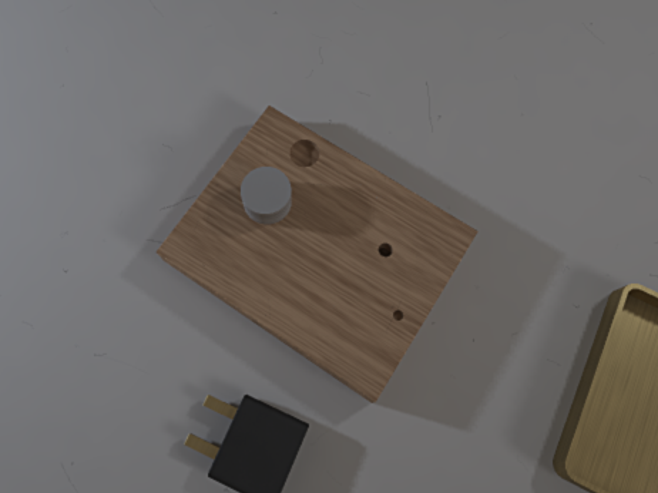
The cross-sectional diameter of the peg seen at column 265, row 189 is 0.028 m.
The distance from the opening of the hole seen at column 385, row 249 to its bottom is 0.011 m.
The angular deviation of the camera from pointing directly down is 16 deg.
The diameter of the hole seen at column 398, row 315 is 0.006 m.
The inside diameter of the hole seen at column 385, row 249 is 0.008 m.
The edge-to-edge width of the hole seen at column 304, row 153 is 0.018 m.
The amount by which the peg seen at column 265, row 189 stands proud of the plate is 0.019 m.
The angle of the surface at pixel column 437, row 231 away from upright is 90 deg.
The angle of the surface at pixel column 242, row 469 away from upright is 90 deg.
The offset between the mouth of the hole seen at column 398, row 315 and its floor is 0.004 m.
